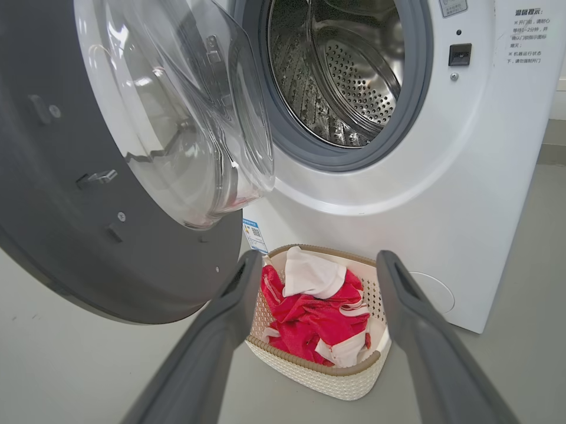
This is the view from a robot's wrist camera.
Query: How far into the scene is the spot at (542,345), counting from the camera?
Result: 45.9 centimeters
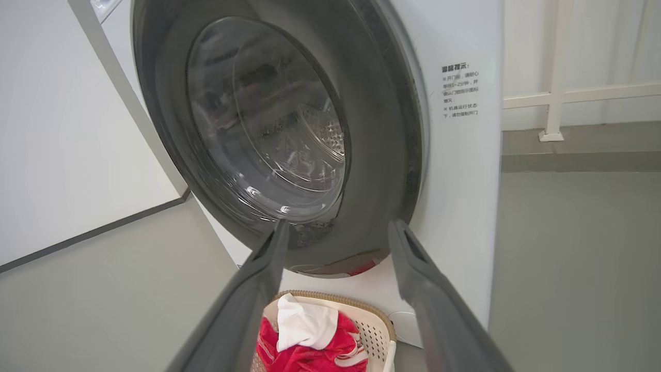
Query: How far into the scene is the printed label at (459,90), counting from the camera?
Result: 23.1 centimeters
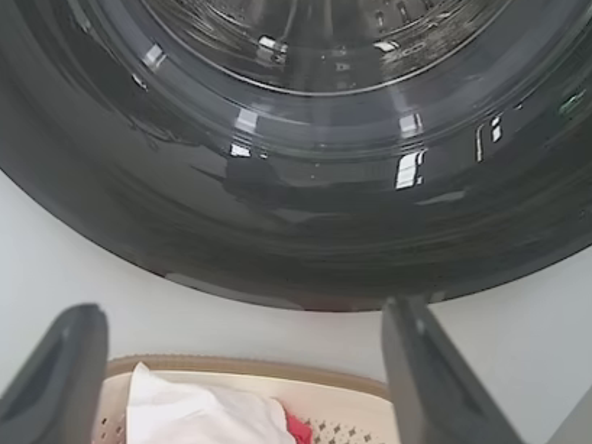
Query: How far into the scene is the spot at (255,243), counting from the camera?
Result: 46.8 centimeters
